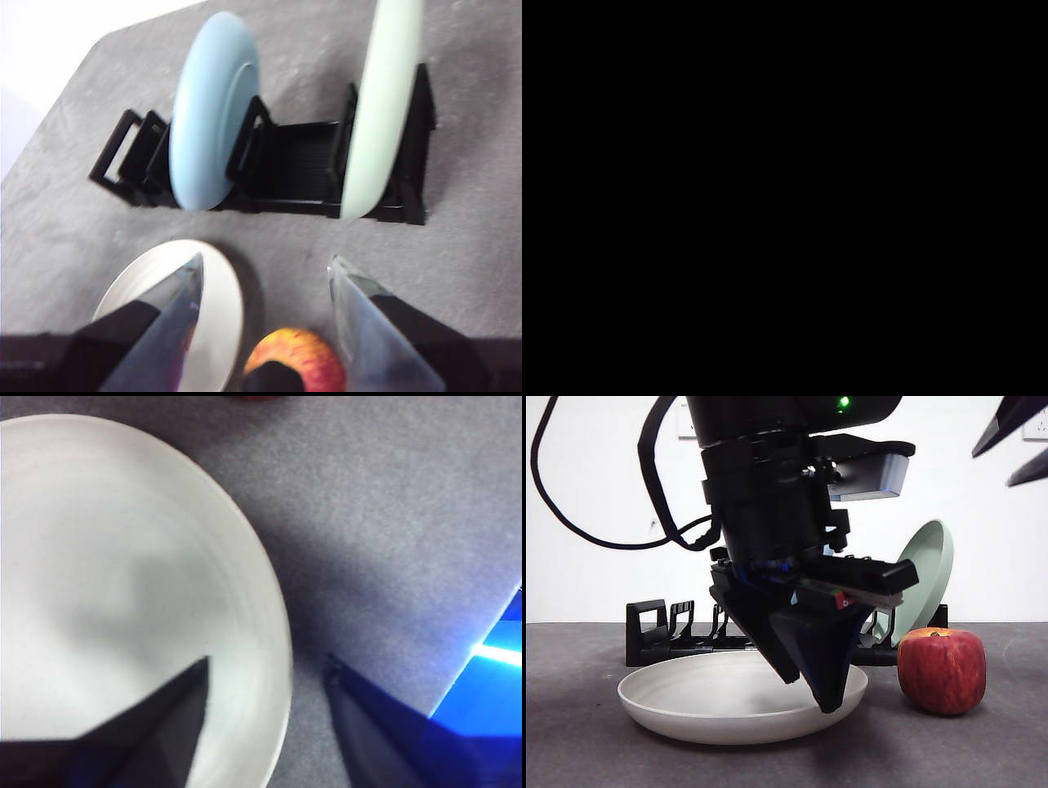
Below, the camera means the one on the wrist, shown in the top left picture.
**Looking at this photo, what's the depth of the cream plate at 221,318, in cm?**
It's 37.0 cm away.

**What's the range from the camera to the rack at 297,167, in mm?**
425 mm from the camera.

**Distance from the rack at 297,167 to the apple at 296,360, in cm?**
They're about 22.2 cm apart.

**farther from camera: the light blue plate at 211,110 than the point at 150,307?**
Yes.

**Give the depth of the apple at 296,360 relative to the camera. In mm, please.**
It's 259 mm away.

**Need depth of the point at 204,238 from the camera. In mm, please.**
Depth: 444 mm.

